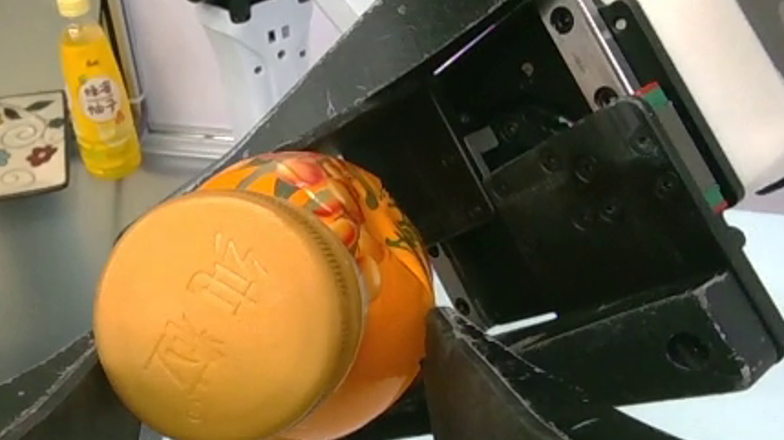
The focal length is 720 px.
Rotate the picture 90 degrees anticlockwise: which edge, bottom or top, is the orange cap at (229, 322) now closer to?
bottom

Placing a thin print of this photo face down on a lightbox and looking down through the paper, which side would the orange cap at (229, 322) appear on: right or left?
right

